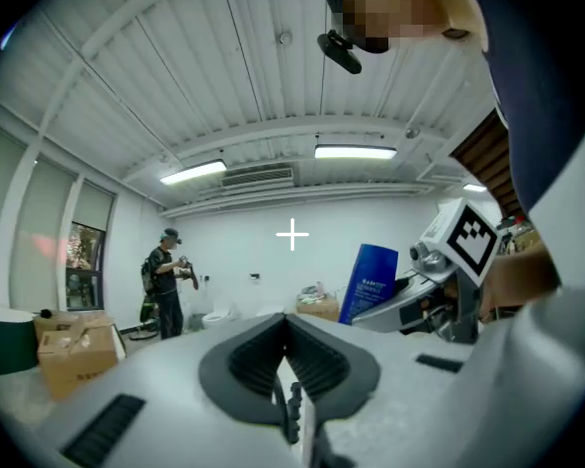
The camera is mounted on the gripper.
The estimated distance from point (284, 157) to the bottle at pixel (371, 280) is 2.43 m.
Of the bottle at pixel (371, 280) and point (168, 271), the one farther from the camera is point (168, 271).
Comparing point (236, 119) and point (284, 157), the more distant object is point (284, 157).
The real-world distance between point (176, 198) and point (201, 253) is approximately 1.45 m.
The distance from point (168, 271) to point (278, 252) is 1.85 m.
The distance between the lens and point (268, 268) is 2.78 m.
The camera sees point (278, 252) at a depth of 2.84 m.
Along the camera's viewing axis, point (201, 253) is 2.92 m out.
